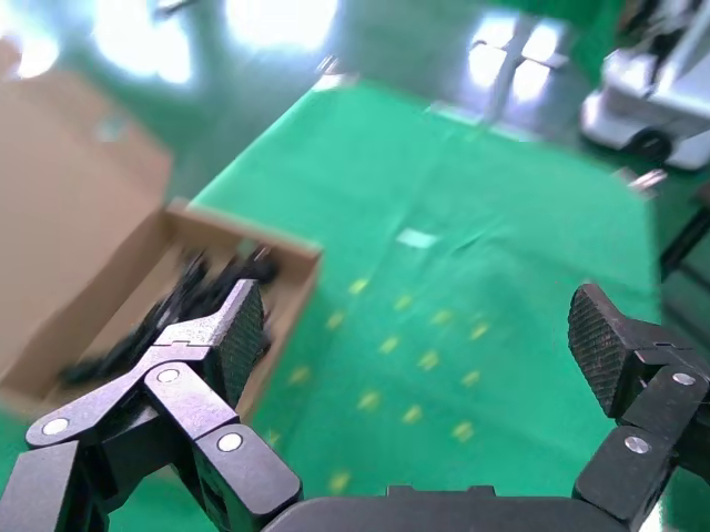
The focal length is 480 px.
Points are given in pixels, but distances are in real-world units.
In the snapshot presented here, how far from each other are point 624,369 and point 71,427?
123mm

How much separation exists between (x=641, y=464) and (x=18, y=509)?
0.321ft

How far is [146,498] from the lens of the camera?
377 mm

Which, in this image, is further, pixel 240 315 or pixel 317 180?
pixel 317 180

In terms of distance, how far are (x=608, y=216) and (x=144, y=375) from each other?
0.67 m

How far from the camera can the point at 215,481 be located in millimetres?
84

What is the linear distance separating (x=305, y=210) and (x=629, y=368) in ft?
1.70

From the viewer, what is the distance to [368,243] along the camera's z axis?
57.4cm

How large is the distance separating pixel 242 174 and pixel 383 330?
30.0 cm

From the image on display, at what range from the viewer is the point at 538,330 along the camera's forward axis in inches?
19.77

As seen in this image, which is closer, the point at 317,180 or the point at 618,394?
the point at 618,394

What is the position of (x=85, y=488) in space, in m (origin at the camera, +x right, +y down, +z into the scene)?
(-0.048, 0.040, 0.089)

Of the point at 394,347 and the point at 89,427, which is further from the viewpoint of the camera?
the point at 394,347

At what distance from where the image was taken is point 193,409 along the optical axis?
0.10 metres

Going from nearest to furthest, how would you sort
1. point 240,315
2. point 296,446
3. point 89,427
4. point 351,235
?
point 89,427 → point 240,315 → point 296,446 → point 351,235

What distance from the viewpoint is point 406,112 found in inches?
30.88

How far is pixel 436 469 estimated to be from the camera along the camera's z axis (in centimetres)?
39.9

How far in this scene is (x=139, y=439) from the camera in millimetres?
101

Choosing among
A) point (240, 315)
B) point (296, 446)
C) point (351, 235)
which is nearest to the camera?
point (240, 315)

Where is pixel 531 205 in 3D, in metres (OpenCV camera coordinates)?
(0.242, -0.083, 0.644)

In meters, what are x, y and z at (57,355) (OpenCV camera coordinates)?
(-0.252, 0.076, 0.424)

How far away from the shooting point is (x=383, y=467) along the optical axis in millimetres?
398

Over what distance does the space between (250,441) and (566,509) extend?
0.174 feet
